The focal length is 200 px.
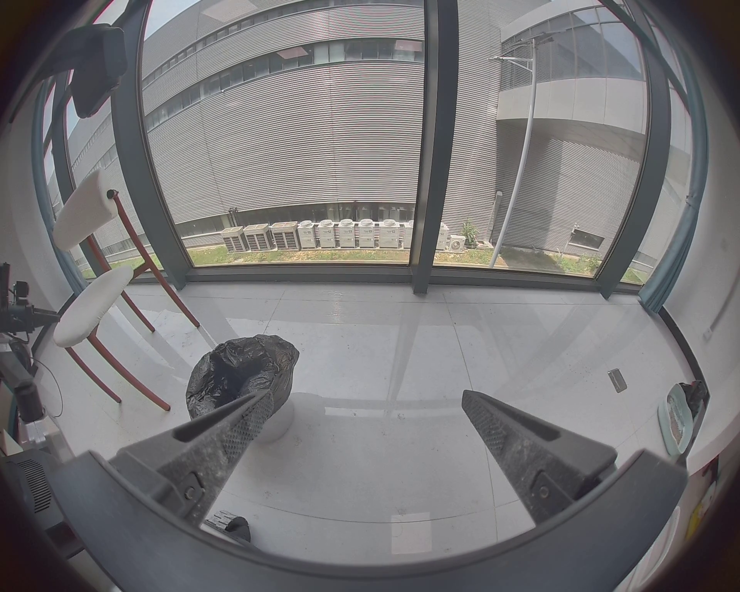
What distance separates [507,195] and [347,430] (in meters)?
1.129

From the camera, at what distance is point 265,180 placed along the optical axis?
74.9cm

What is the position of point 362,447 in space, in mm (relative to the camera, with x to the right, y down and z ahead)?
(-18, 411, 472)

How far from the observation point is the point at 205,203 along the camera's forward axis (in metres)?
0.793

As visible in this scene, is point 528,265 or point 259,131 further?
point 528,265

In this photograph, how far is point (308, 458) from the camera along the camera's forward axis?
442mm

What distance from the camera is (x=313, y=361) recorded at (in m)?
0.677

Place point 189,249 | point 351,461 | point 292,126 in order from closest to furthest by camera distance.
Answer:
point 351,461, point 292,126, point 189,249

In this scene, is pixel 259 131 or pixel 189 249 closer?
pixel 259 131

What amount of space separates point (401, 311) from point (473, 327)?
314mm

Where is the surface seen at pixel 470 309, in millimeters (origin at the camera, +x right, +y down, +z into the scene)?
(463, 54, 856)

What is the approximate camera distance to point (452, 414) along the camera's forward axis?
0.530 metres

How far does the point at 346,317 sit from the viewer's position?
0.828 metres

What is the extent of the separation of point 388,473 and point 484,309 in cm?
76.4

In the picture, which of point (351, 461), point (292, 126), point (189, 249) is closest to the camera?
point (351, 461)

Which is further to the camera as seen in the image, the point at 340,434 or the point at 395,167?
the point at 395,167

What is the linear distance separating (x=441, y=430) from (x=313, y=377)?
0.435 m

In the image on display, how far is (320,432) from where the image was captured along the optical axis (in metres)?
0.501

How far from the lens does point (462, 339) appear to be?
0.733 meters

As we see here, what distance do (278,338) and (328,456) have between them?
0.348m

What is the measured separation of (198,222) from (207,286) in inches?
14.68

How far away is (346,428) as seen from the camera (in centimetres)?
51.2

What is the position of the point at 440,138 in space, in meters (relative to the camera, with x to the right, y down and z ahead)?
(0.227, -0.498, 0.508)
